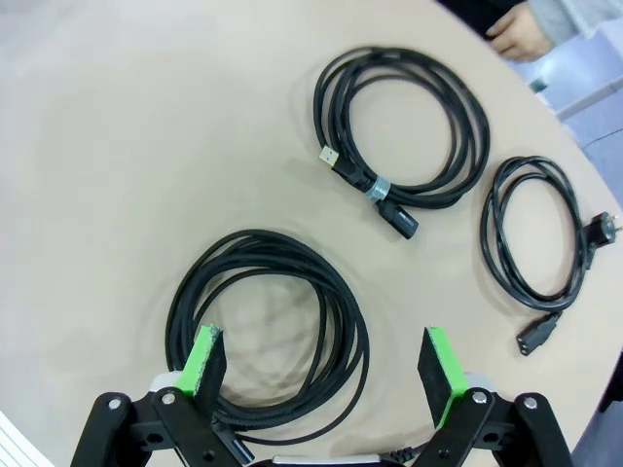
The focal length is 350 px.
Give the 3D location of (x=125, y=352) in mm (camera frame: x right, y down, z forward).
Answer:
(-141, 81, 227)

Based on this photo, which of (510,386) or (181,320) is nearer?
(181,320)

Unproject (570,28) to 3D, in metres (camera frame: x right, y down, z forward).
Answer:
(0.363, -0.305, 0.325)

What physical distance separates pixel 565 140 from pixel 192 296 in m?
0.417

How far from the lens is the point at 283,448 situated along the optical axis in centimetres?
23.9

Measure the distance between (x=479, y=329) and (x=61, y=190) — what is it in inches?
14.58

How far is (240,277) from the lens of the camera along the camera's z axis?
0.239 m

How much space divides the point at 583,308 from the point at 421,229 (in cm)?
23.2

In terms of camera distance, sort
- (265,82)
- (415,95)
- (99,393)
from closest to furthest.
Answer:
(99,393), (265,82), (415,95)

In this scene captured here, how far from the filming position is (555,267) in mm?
299

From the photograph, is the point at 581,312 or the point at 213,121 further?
the point at 581,312

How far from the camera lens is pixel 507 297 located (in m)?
0.285

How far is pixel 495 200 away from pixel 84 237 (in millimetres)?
344

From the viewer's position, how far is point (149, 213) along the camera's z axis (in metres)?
0.240

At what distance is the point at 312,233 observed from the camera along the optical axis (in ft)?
0.852

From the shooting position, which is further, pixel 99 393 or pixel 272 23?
pixel 272 23

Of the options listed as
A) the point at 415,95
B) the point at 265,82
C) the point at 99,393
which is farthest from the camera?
the point at 415,95

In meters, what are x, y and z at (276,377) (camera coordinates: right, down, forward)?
(-0.027, 0.098, 0.244)

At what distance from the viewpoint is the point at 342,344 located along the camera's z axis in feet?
0.809

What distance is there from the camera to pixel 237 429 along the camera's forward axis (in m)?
0.230

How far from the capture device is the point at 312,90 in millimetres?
271

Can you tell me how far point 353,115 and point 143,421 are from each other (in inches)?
10.31

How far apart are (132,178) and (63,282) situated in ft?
0.327
